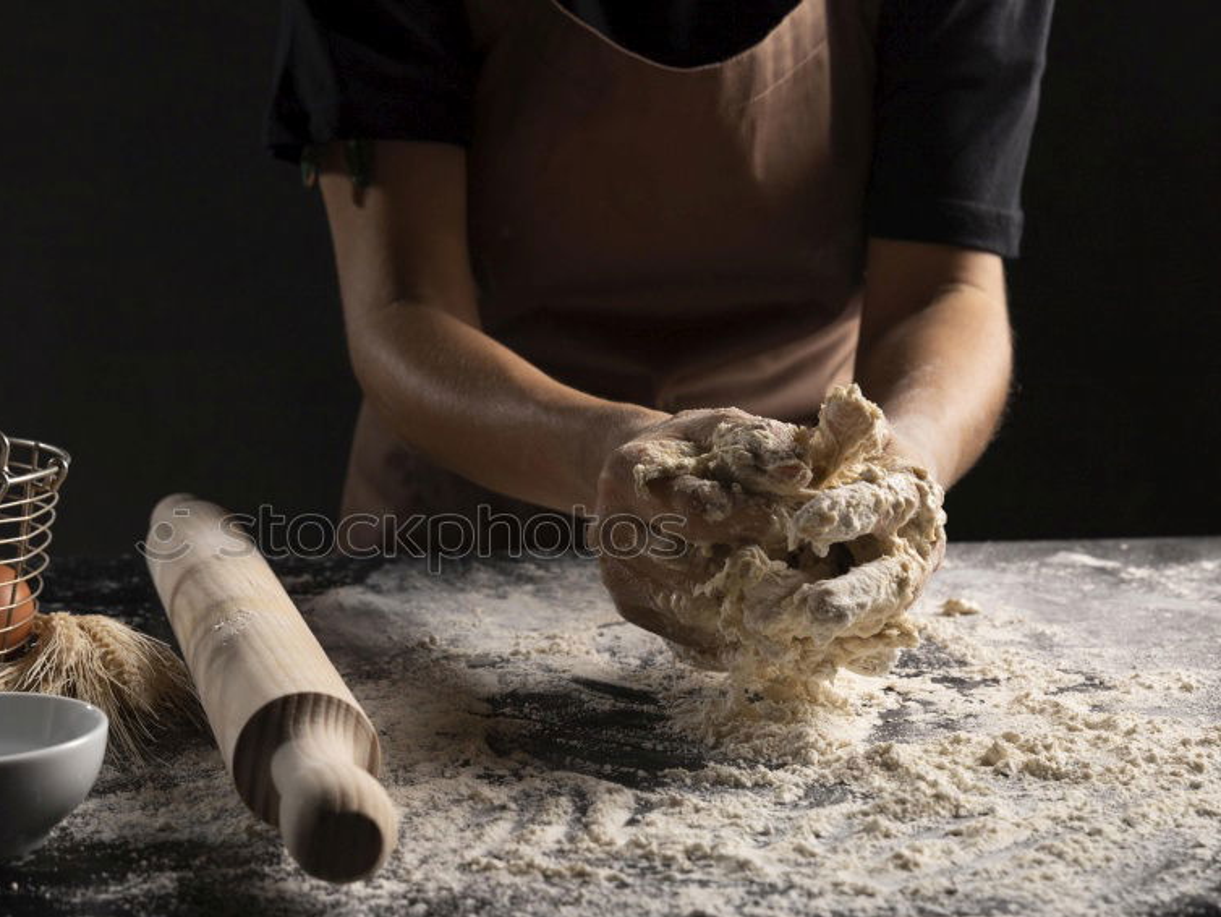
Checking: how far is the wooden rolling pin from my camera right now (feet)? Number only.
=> 2.9
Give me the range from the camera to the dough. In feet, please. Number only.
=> 3.3
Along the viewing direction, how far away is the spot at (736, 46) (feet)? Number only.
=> 4.4
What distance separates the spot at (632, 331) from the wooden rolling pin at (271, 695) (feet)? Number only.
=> 1.8
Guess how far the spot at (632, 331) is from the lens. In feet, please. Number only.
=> 4.6
